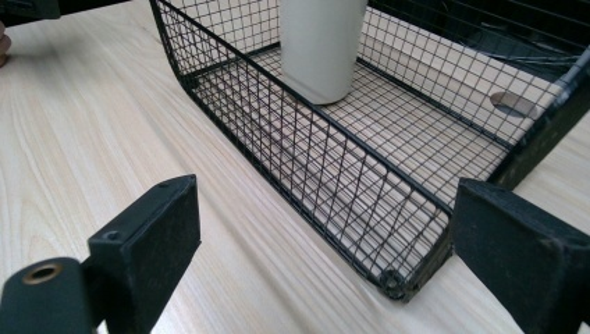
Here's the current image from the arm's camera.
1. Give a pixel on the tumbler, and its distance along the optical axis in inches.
320,48, 10.7 inches
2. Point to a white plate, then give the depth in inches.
Not in frame
